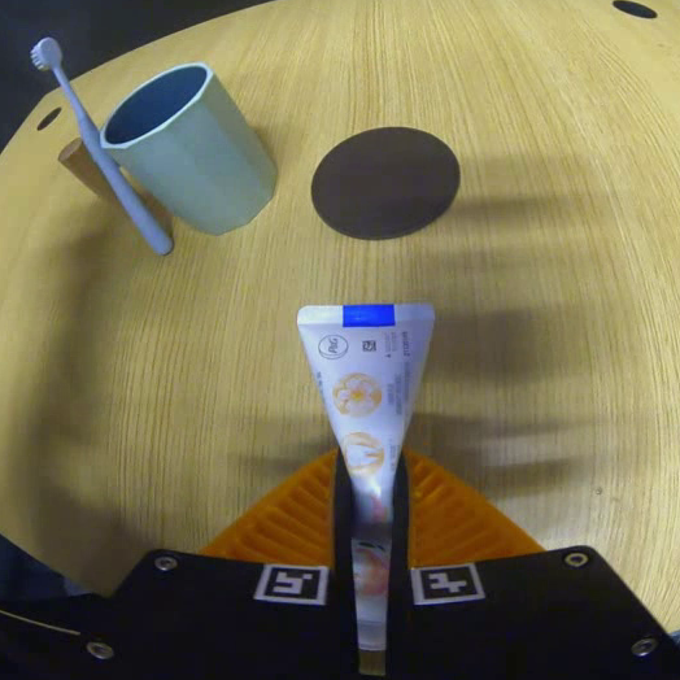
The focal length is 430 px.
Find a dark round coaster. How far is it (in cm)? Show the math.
Location: (386, 182)
Edges: (311, 196), (460, 171)
Size in the image = √((460 - 311)² + (196 - 171)²) = 151 px
Real size ≈ 9.0 cm
Distance from the camera = focal length × real size / size in the image = 430 × 9.0 / 151 = 25.6 cm
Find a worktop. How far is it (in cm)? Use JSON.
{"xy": [632, 319], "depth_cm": 17.4}
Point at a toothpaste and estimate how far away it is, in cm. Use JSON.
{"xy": [364, 387], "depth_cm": 11.6}
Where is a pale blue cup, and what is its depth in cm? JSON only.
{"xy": [191, 147], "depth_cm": 19.0}
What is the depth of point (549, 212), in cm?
20.8
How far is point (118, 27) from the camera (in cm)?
48.7
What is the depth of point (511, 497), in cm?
16.0
